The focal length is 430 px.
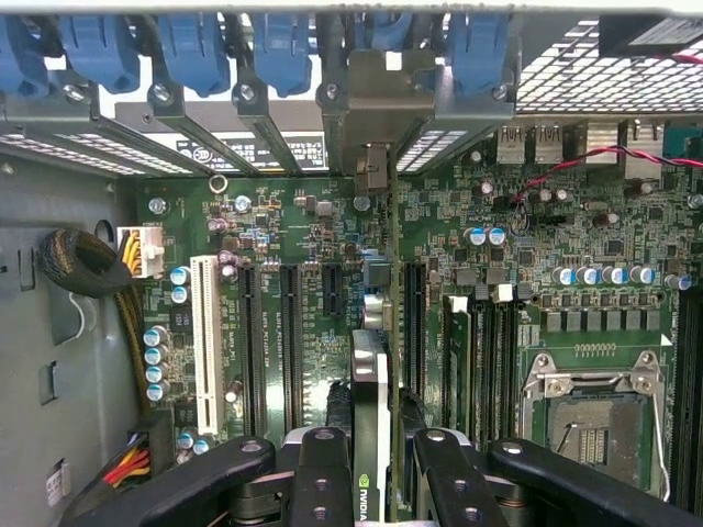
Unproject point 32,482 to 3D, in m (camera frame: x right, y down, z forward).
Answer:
(-0.111, 0.075, 0.149)

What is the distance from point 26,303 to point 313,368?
12.4cm

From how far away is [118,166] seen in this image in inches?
6.76

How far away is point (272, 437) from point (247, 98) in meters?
0.17

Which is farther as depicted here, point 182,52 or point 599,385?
point 599,385

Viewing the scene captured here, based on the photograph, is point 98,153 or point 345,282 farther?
point 345,282

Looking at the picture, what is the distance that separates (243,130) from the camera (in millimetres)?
124

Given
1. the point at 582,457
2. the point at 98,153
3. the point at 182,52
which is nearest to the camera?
the point at 182,52

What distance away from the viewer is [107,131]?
114 millimetres

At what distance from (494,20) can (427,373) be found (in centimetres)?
17.0

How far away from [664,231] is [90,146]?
258 millimetres

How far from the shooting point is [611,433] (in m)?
0.23

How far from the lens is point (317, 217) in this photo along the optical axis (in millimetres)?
214

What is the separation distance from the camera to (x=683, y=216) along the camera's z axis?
0.22 meters

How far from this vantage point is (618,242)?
0.720 ft

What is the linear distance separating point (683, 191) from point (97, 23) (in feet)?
0.85

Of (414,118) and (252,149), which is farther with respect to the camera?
(252,149)

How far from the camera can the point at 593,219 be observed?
21.8 cm

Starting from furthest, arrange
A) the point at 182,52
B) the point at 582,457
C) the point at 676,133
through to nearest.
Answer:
the point at 582,457
the point at 676,133
the point at 182,52

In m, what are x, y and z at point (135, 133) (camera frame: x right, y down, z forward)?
(-0.061, -0.039, 0.123)

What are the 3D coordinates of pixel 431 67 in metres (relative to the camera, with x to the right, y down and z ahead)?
(0.019, -0.047, 0.101)

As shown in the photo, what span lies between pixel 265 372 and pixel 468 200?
133 mm

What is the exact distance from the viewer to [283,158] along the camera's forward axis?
17.1 cm
